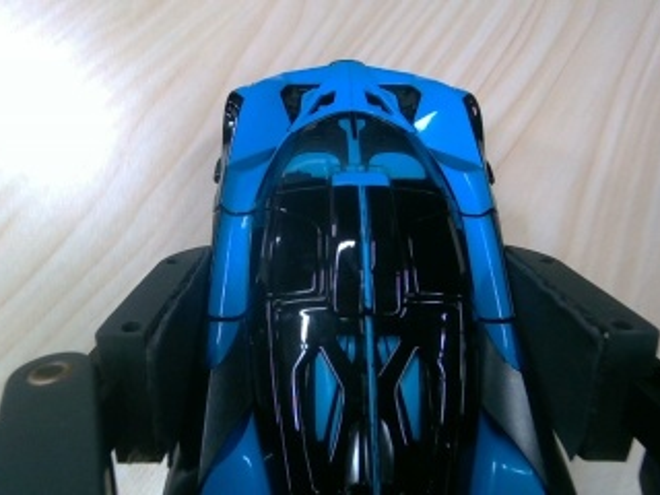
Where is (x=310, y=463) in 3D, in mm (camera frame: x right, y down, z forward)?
(-3, 34, 69)

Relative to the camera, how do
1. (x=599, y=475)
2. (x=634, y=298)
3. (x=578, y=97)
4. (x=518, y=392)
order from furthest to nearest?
(x=578, y=97) → (x=634, y=298) → (x=599, y=475) → (x=518, y=392)

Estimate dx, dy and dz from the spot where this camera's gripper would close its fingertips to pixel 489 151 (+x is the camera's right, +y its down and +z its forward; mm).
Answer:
(50, -41, 42)

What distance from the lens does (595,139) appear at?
0.159 meters

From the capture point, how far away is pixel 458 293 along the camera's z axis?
8.0 centimetres

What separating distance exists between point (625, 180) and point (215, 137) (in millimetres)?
140

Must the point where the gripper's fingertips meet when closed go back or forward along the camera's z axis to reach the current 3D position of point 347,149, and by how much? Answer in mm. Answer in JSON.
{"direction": "back", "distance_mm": 23}

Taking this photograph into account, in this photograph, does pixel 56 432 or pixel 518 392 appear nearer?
pixel 56 432

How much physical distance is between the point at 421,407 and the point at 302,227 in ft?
0.123

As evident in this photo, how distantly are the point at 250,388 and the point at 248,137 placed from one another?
5.2cm

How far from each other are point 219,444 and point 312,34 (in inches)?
6.55

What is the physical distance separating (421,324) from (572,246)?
0.085 meters

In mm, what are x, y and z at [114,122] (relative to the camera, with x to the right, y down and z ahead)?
(-79, -46, 160)

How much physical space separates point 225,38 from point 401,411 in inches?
6.60

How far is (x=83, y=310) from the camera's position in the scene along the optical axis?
0.126m

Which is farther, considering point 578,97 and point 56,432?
point 578,97

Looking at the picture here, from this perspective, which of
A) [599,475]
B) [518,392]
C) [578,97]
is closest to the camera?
[518,392]

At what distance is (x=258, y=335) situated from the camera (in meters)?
0.077

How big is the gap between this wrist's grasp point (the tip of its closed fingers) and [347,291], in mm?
35

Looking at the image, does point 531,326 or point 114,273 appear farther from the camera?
point 114,273

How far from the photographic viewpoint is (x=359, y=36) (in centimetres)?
18.4

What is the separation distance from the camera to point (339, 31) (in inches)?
7.32

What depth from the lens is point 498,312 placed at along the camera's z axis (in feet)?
0.267

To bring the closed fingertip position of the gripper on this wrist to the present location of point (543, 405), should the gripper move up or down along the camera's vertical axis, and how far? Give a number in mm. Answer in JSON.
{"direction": "down", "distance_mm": 19}

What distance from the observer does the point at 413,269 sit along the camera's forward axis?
0.266 feet

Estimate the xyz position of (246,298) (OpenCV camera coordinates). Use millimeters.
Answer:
(-15, 9, 80)

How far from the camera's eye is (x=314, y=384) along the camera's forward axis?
0.073 m
